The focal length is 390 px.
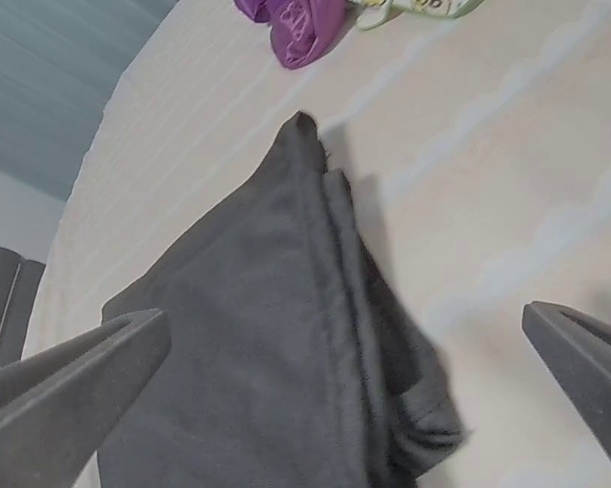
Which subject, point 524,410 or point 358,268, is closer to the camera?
point 524,410

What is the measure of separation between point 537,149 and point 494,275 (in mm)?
58

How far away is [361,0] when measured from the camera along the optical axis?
246mm

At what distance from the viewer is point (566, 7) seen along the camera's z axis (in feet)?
0.479

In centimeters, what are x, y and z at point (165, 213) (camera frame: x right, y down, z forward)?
(-15.8, -2.9, 43.6)

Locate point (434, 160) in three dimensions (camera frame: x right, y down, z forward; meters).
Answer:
(0.066, -0.041, 0.191)

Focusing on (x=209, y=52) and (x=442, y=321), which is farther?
(x=209, y=52)

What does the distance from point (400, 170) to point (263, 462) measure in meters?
0.165

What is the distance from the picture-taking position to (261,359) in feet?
0.692

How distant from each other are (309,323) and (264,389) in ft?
0.142

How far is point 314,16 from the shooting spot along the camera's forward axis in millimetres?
269

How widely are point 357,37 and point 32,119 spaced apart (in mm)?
2286

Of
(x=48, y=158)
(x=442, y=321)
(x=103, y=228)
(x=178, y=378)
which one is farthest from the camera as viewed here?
(x=48, y=158)

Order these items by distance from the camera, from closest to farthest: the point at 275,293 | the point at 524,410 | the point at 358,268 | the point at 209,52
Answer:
the point at 524,410
the point at 358,268
the point at 275,293
the point at 209,52

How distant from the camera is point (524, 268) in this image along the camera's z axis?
0.468ft

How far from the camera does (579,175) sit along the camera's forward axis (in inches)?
5.19

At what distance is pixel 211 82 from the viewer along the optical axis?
1.617 ft

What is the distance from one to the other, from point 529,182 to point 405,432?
11.2 cm

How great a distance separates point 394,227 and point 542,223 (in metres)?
0.075

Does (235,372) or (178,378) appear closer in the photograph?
(235,372)

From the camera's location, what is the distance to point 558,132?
5.58 inches

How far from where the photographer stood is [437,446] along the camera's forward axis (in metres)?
0.144

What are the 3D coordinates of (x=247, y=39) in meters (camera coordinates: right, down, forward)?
(-0.080, -0.261, 0.457)
